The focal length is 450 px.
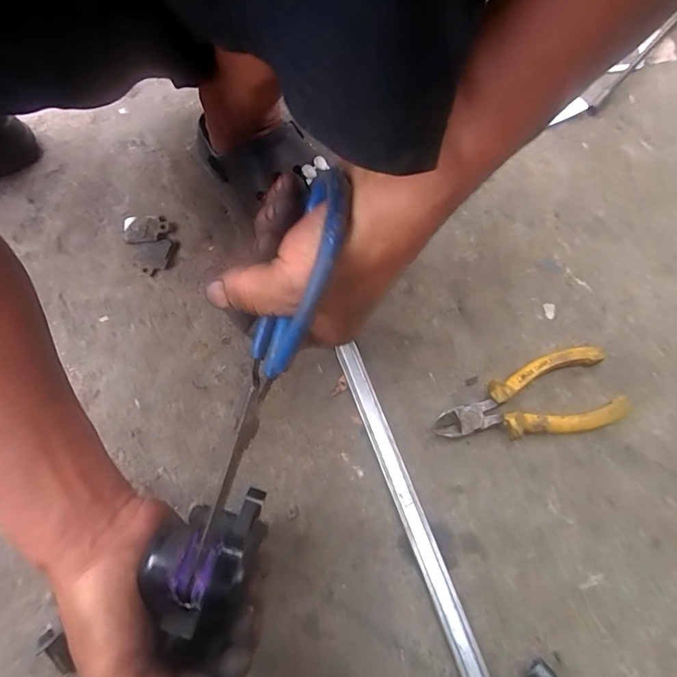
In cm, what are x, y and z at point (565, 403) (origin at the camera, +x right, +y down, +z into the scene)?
(17.8, 5.1, 35.3)

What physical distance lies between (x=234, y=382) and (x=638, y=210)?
0.415 m

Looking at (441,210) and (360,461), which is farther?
(360,461)

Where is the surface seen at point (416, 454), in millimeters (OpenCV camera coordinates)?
(58, 86, 336)

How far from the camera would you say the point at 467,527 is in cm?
31.7

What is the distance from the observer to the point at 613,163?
1.525 feet

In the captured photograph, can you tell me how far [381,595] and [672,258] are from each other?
383 mm

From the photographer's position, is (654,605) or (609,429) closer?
(654,605)

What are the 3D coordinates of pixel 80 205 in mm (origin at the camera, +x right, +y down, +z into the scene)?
(-254, -131, 442)

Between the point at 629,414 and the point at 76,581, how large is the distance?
377 millimetres

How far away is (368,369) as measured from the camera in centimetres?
36.3

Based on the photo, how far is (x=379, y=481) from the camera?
1.074 ft

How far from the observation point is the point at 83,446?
0.252 meters

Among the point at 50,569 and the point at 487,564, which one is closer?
the point at 50,569

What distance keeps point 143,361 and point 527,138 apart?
32.1 cm

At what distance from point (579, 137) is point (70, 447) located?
1.792 ft

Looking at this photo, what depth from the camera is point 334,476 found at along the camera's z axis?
13.17 inches

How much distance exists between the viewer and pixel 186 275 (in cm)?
41.0

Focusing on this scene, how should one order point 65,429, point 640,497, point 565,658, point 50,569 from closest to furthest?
point 50,569 < point 65,429 < point 565,658 < point 640,497

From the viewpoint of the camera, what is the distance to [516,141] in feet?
0.581

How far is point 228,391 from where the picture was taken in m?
0.363

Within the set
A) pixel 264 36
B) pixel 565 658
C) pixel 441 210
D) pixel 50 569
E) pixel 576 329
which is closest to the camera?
pixel 264 36

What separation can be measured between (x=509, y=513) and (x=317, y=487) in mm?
139
